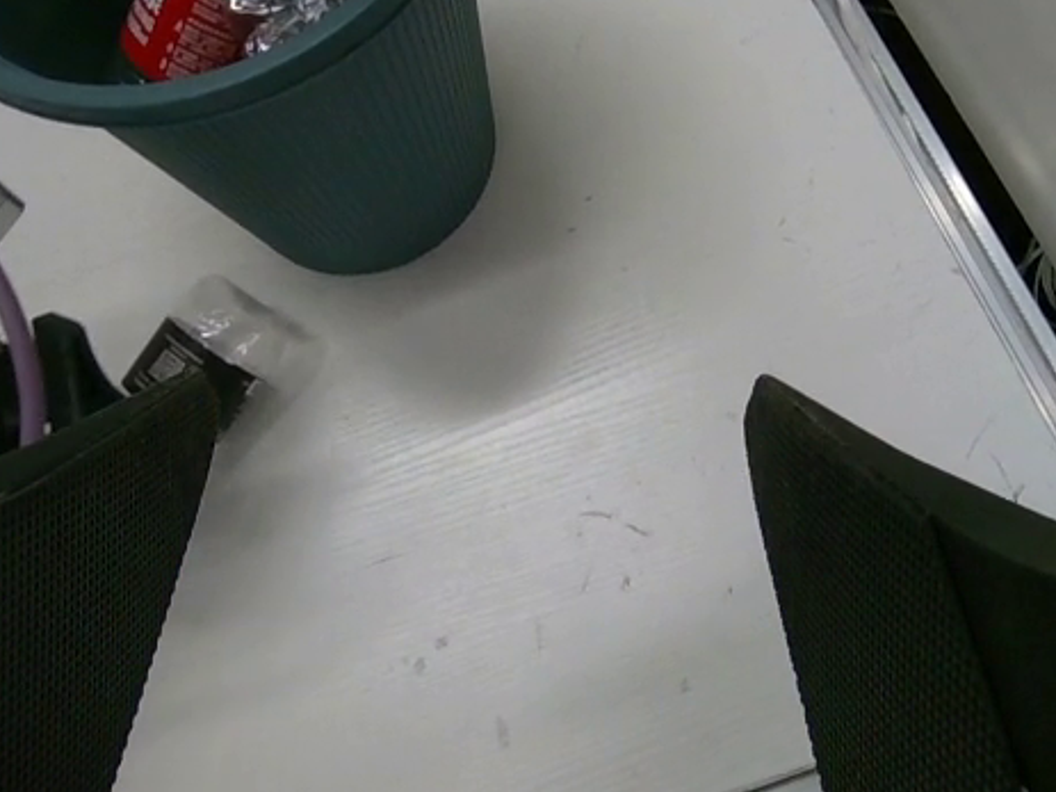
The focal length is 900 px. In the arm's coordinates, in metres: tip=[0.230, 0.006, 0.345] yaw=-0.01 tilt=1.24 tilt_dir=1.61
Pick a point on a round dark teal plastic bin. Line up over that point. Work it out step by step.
Round dark teal plastic bin: pixel (343, 142)
Spot straight below the gripper: (591, 543)
Offset right in the image ~ -0.087 m
Offset up in the image ~ 0.144 m
Image right, in the arm's axes = (cos(yaw), sin(yaw)) = (cos(-0.01), sin(-0.01)) = (1.000, -0.010)
Image up, in the arm's axes = (-sin(yaw), cos(yaw)) = (0.010, 1.000)
Move = offset right * image right + offset up * image up = -0.087 * (1.000, -0.010) + 0.144 * (0.010, 1.000) = (-0.086, 0.145) m
Target = tip + move = (0.230, 0.006) + (-0.086, 0.145) = (0.144, 0.151) m
Length of the move = sqrt((-0.086)**2 + 0.145**2) = 0.169 m
Lined up already (within 0.02 m)? 0.169 >= 0.02, so no
